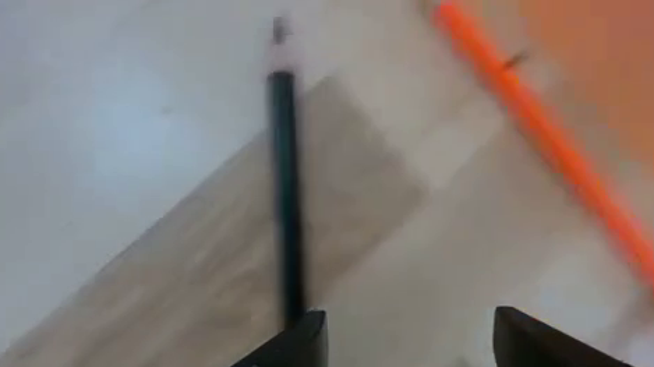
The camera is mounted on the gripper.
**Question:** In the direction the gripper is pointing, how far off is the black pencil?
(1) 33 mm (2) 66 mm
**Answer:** (1)

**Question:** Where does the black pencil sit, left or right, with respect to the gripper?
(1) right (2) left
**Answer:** (2)

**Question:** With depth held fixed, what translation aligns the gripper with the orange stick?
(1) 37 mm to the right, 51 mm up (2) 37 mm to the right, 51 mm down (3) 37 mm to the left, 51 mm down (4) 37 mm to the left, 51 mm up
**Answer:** (1)

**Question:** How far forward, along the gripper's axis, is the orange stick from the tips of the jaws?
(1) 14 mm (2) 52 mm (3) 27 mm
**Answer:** (2)

